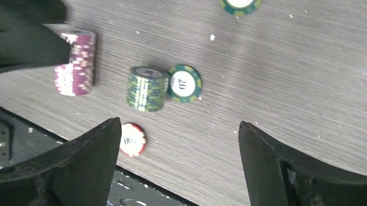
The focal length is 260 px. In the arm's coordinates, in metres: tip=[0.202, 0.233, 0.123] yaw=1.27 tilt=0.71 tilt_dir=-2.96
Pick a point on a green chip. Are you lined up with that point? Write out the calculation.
Green chip: pixel (184, 83)
Going straight down, the gripper lands at: (223, 87)
Offset right in the picture ≈ -0.040 m
Offset up in the picture ≈ 0.001 m
Picture right, in the arm's axes = (cos(yaw), sin(yaw)) = (cos(1.27), sin(1.27)) = (0.296, 0.955)
Picture up, in the arm's axes = (-sin(yaw), cos(yaw)) = (-0.955, 0.296)
Move = offset right × picture right + offset up × picture up = -0.040 × (0.296, 0.955) + 0.001 × (-0.955, 0.296) = (-0.013, -0.038) m
New position = tip + move = (0.202, 0.233) + (-0.013, -0.038) = (0.189, 0.195) m
Length of the move = √((-0.013)² + (-0.038)²) = 0.040 m
Lined up (within 0.02 m)? 0.040 ≥ 0.02, so no
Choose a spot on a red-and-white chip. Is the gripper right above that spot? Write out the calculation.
Red-and-white chip: pixel (133, 140)
Going straight down, the gripper lands at: (223, 87)
Offset right in the picture ≈ -0.107 m
Offset up in the picture ≈ -0.076 m
Picture right, in the arm's axes = (cos(yaw), sin(yaw)) = (cos(1.27), sin(1.27)) = (0.296, 0.955)
Picture up, in the arm's axes = (-sin(yaw), cos(yaw)) = (-0.955, 0.296)
Move = offset right × picture right + offset up × picture up = -0.107 × (0.296, 0.955) + (-0.076) × (-0.955, 0.296) = (0.041, -0.125) m
New position = tip + move = (0.202, 0.233) + (0.041, -0.125) = (0.243, 0.108) m
Length of the move = √(0.041² + (-0.125)²) = 0.132 m
Lined up (within 0.02 m)? 0.132 ≥ 0.02, so no
